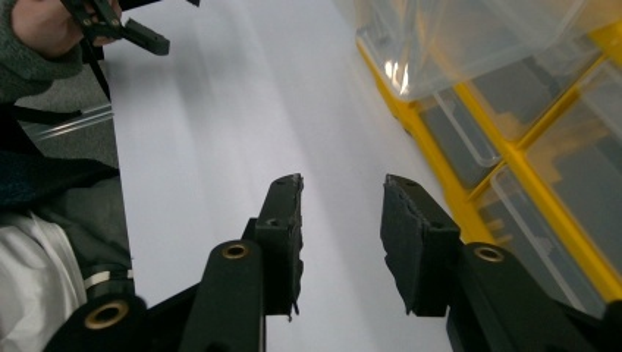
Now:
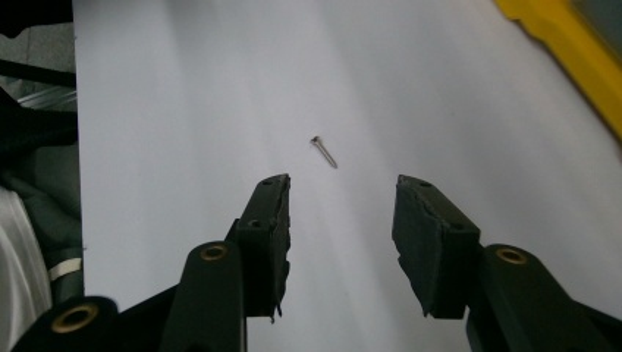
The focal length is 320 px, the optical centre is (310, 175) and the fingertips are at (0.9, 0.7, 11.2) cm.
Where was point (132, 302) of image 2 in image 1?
[158, 300]
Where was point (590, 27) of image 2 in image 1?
[428, 129]
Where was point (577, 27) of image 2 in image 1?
[422, 128]
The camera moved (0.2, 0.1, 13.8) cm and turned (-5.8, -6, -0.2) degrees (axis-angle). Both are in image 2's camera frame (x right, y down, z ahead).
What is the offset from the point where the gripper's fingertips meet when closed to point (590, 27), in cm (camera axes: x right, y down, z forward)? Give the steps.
In image 1: (428, 129)
Lens distortion: small
Without the rotation = (428, 129) rotated by (5.8, 6, 0.2) degrees = (471, 93)
Disparity in x = 471 - 590 = -119 px
Pixels from centre = 471 - 310 = 161 px
Depth = (focal length * move right - pixels from centre * move ahead) / disparity = (320 * 0.2 - 161 * 13.8) / (-119) = (64 - 2221.8) / (-119) = -2157.8 / (-119) = 18.1 cm
Right of the camera = (x - centre x) * depth / focal length = (590 - 310) * 18.1 / 320 = 15.8 cm
Down from the camera = (y - centre y) * depth / focal length = (27 - 175) * 18.1 / 320 = -8.4 cm
From the fingertips = (right, down, depth) - fingertips = (15.8, -8.4, 18.1) - (0.9, 0.7, 11.2) = (14.9, -9.1, 6.9) cm
Would the fingertips close on that exact spot? no
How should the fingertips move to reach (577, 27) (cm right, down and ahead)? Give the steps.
In image 1: (422, 128)
Lens distortion: small
Without the rotation = (422, 128) rotated by (5.8, 6, 0.2) degrees = (464, 92)
Disparity in x = 464 - 577 = -113 px
Pixels from centre = 464 - 310 = 154 px
Depth = (focal length * move right - pixels from centre * move ahead) / disparity = (320 * 0.2 - 154 * 13.8) / (-113) = (64 - 2125.2) / (-113) = -2061.2 / (-113) = 18.2 cm
Right of the camera ~ 15.3 cm
Down from the camera ~ -8.6 cm
From the fingertips = (right, down, depth) - fingertips = (15.3, -8.6, 18.2) - (0.9, 0.7, 11.2) = (14.4, -9.3, 7.0) cm
Would the fingertips close on that exact spot? no
